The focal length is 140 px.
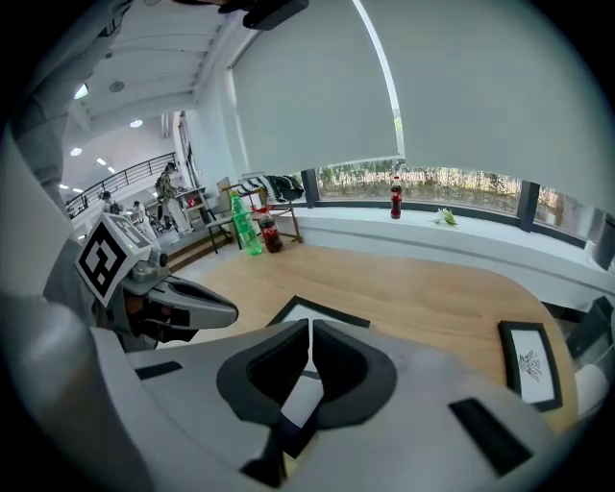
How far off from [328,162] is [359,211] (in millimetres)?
499

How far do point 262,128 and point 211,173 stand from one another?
181.7 cm

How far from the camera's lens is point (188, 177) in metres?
4.528

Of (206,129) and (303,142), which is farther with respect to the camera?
(206,129)

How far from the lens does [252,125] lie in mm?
1449

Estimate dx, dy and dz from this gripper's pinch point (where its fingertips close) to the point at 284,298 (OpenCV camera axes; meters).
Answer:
(-0.046, 0.059, 0.200)

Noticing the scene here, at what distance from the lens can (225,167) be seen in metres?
1.968

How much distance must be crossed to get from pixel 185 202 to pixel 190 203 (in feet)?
0.394

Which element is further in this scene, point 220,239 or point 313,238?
point 220,239

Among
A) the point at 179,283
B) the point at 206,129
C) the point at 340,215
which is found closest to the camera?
the point at 179,283

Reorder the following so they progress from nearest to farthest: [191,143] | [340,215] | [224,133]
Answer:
[340,215] → [224,133] → [191,143]

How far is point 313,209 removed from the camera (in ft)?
4.673

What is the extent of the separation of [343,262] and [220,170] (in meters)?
2.782

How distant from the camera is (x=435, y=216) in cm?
75.3

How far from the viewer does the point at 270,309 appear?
282 millimetres

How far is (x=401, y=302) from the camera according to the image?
0.774 feet

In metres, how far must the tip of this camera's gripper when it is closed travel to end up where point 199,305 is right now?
0.121

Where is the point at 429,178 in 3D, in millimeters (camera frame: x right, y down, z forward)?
(863, -499, 807)

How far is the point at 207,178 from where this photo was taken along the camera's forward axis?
2790 mm

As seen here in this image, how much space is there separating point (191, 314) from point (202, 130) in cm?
363.3

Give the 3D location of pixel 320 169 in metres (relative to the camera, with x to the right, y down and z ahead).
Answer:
(0.117, -0.809, 1.393)

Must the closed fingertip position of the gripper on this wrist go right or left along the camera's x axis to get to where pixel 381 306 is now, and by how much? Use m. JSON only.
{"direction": "right", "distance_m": 0.141}

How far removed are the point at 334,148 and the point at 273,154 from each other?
805 millimetres

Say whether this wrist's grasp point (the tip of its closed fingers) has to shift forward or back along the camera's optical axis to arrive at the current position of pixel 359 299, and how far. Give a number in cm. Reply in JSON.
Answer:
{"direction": "forward", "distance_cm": 16.1}

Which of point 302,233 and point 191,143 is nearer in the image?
point 302,233

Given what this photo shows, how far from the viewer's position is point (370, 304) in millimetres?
250

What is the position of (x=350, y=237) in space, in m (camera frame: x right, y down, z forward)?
(0.301, -0.070, 1.035)
